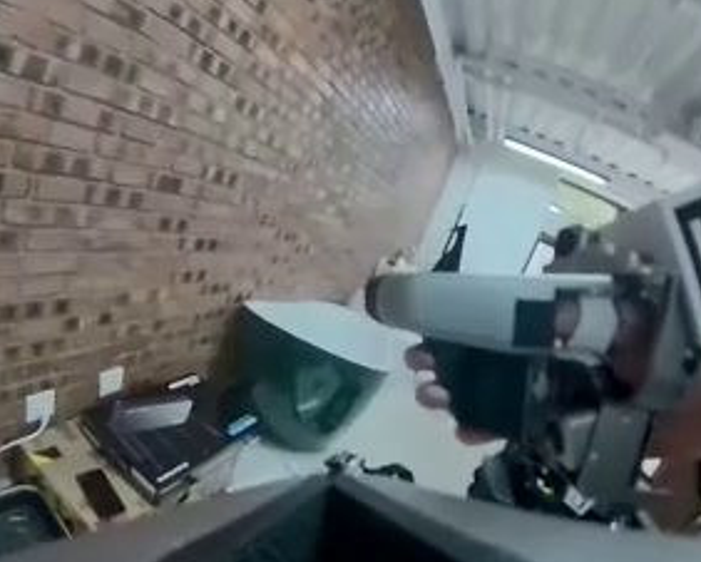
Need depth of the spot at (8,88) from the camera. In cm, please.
50.0 centimetres.
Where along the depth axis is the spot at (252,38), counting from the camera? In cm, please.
101.7 centimetres.
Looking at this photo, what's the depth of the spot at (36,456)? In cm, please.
73.0 centimetres.
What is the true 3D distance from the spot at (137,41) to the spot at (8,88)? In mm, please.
318 millimetres.
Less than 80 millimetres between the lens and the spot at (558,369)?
No.
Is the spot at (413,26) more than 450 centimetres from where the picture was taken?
No.
